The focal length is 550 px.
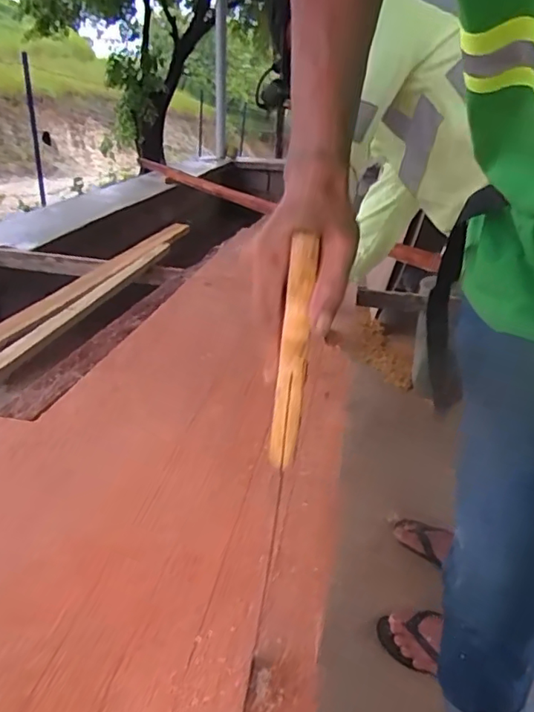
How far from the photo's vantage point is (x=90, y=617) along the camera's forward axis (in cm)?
46.5

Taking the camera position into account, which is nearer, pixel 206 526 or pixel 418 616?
pixel 206 526

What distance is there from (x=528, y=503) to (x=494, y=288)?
0.764 ft

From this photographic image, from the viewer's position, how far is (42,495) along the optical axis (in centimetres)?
60.4

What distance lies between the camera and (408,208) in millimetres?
1127

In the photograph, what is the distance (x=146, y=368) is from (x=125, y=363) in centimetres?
4.0

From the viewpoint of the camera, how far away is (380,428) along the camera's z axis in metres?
1.95

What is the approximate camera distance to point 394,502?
1774mm

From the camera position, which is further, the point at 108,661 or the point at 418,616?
the point at 418,616

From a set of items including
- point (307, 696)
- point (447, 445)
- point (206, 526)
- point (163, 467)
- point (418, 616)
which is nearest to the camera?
point (307, 696)

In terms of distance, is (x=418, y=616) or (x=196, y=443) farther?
(x=418, y=616)

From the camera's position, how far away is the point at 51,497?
0.60 meters

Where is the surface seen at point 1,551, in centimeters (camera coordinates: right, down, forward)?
(-24.8, 18.2, 52.6)

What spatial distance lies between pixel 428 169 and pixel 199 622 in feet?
2.19

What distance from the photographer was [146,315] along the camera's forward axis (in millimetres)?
1117

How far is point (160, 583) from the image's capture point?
0.50 m

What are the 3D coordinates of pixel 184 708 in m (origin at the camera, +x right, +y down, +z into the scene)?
(-0.059, 0.253, 0.398)

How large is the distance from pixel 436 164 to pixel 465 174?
0.05m

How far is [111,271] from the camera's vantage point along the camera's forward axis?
1.48m

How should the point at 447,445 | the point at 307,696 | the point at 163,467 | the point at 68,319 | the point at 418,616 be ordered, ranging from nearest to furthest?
the point at 307,696 → the point at 163,467 → the point at 418,616 → the point at 68,319 → the point at 447,445

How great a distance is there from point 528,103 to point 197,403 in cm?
57.0

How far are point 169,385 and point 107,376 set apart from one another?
10.0cm

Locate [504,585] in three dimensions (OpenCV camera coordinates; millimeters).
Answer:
(244, 234, 550)
